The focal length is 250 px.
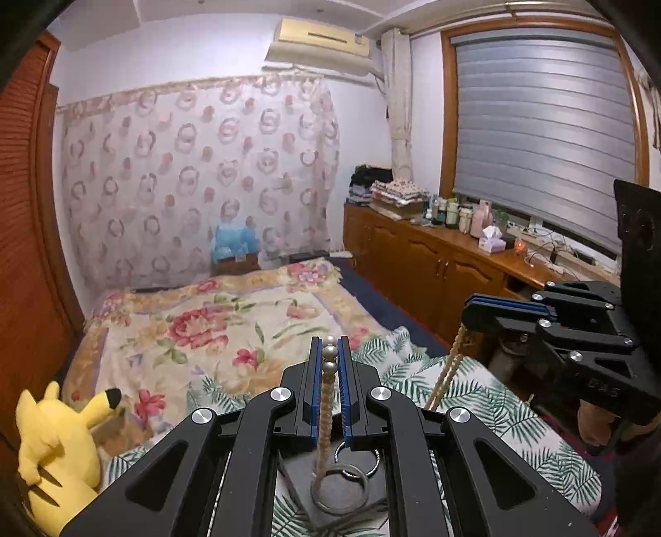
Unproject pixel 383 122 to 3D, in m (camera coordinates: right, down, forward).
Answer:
(0.496, -1.492, 2.018)

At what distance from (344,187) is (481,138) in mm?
1249

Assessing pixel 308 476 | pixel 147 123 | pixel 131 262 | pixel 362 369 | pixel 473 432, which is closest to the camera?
pixel 473 432

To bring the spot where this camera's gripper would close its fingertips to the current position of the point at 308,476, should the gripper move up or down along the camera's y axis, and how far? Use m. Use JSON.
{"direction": "down", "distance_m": 0.204}

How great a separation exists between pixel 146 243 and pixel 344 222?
1713 millimetres

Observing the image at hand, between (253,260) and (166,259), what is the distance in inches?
28.03

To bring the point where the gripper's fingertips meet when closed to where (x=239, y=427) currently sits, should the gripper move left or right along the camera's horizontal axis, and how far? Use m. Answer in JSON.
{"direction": "left", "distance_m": 0.026}

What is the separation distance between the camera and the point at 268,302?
1.15 metres

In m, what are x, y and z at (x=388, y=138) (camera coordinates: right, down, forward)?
(0.552, -1.345, 2.083)

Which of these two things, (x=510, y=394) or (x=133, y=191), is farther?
(x=133, y=191)

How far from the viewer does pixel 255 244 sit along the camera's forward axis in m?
1.91

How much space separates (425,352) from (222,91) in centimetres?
206.8

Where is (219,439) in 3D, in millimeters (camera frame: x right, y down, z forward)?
(-33, 48, 61)

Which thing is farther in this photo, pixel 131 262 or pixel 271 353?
pixel 131 262

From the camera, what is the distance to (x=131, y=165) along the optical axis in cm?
126.1

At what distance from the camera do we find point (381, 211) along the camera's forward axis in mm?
1834

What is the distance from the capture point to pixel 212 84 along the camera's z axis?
1289mm

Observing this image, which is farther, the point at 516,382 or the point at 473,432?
the point at 516,382

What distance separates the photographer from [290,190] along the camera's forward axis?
6.345ft

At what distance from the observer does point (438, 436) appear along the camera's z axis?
2.46 inches

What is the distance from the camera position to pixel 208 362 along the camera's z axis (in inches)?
30.40

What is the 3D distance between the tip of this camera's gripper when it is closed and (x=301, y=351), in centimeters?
77.0

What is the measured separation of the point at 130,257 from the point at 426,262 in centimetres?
214.2

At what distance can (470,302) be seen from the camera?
0.13m

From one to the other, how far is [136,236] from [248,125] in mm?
1184

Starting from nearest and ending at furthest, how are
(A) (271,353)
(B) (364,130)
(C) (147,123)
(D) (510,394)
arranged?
(D) (510,394) → (A) (271,353) → (C) (147,123) → (B) (364,130)

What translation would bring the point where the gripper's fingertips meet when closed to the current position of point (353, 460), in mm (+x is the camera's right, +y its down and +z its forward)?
(31, 202, 144)
